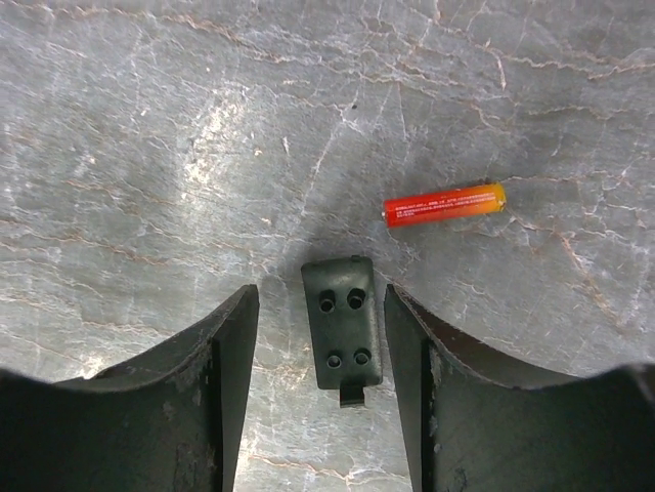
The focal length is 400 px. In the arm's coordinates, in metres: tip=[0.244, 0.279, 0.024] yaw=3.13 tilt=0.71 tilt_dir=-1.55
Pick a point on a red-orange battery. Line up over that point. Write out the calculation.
Red-orange battery: pixel (485, 199)
Going straight down, the gripper lands at: (320, 291)
Gap right in the picture ≈ 0.060 m
Gap up in the picture ≈ 0.035 m
Picture right, in the arm's axes = (cos(yaw), sin(yaw)) = (cos(3.13), sin(3.13)) = (-1.000, 0.012)
Picture up, in the arm's axes = (-sin(yaw), cos(yaw)) = (-0.012, -1.000)
Move = gap right · picture right + gap up · picture up = 0.060 · (-1.000, 0.012) + 0.035 · (-0.012, -1.000) = (-0.060, -0.034) m
Goal = tip + move = (0.244, 0.279) + (-0.060, -0.034) = (0.184, 0.245) m
Length of the move = √((-0.060)² + (-0.034)²) = 0.069 m
Lined up to begin with (within 0.02 m)? 0.069 ≥ 0.02, so no
